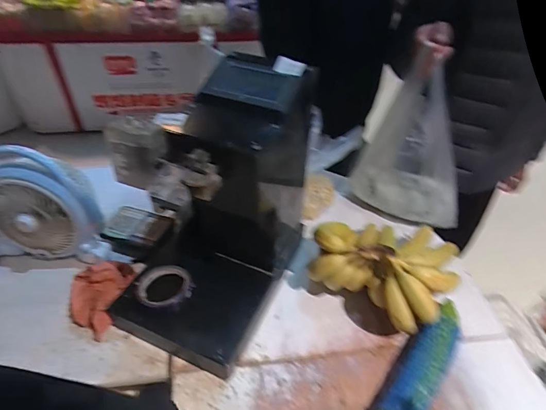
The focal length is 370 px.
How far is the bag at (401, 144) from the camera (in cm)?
78.5
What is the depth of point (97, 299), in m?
0.671
